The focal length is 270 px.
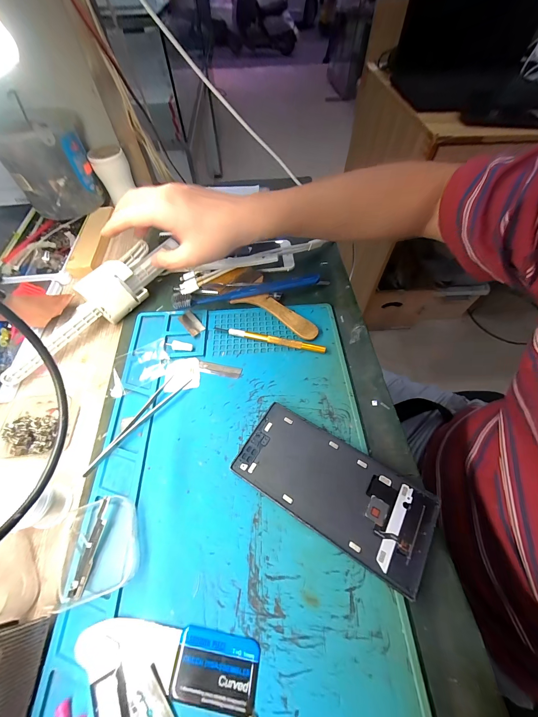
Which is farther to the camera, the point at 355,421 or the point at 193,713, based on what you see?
the point at 355,421

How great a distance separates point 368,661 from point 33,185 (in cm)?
65.2

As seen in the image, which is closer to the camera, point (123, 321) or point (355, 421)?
point (355, 421)

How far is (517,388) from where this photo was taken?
278mm

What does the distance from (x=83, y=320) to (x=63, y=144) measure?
0.282 metres

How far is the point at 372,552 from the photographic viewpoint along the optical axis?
0.204m

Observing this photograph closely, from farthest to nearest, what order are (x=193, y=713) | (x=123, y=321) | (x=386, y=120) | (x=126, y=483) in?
(x=386, y=120)
(x=123, y=321)
(x=126, y=483)
(x=193, y=713)

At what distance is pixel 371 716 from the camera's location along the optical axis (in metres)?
0.168

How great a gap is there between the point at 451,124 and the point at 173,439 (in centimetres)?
84.7

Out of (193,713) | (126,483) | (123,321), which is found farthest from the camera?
(123,321)

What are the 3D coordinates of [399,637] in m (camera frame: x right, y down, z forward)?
(0.090, 0.193, 0.185)

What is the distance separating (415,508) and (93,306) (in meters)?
0.385

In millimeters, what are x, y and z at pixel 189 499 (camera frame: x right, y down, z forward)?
(-70, 124, 236)

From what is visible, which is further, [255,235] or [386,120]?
[386,120]

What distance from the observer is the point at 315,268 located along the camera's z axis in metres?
0.388

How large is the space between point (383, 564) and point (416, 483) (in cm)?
6.8

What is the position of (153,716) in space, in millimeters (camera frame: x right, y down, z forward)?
(-73, 225, 168)

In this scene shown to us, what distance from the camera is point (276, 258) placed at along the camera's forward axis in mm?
339

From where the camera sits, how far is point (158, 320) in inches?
13.30

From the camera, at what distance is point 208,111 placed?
61.19 inches

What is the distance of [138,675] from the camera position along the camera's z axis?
17.6cm

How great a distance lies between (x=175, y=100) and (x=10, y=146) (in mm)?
770

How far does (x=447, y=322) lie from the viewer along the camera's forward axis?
1.235 meters
